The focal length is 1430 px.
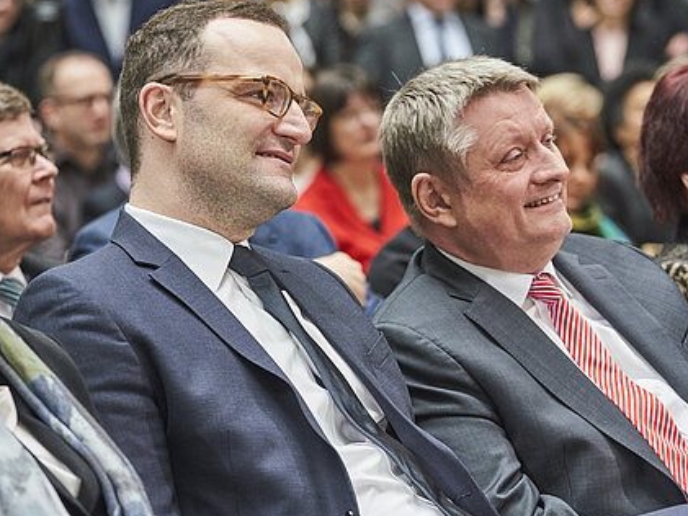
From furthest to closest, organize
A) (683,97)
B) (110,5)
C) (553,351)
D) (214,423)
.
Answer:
(110,5) → (683,97) → (553,351) → (214,423)

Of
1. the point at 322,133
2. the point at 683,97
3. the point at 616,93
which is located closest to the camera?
the point at 683,97

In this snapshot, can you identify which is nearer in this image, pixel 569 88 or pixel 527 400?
pixel 527 400

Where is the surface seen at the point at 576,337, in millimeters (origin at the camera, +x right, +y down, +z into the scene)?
(421, 144, 2581)

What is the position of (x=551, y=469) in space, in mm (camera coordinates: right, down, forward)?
(348, 355, 2378)

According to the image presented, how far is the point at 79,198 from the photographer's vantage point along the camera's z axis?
4505 mm

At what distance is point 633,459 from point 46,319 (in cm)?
99

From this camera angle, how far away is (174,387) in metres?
2.07

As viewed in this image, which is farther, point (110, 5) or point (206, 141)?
point (110, 5)

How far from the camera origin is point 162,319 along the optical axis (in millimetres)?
2134

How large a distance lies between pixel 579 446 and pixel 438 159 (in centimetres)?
59

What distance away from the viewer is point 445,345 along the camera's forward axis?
2.44m

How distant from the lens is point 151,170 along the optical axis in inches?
92.6

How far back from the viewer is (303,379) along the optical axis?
225cm

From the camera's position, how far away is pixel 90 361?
6.79 feet

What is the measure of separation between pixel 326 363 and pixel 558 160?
0.62 metres

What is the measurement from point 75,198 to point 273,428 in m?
2.55

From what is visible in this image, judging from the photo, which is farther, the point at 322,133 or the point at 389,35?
the point at 389,35

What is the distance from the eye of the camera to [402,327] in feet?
8.15

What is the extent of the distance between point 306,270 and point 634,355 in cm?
64

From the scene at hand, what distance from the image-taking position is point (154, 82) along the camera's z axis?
2.36 metres

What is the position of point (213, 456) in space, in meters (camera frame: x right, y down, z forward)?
(-0.19, 0.29, 2.07)

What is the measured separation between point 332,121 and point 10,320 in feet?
8.39
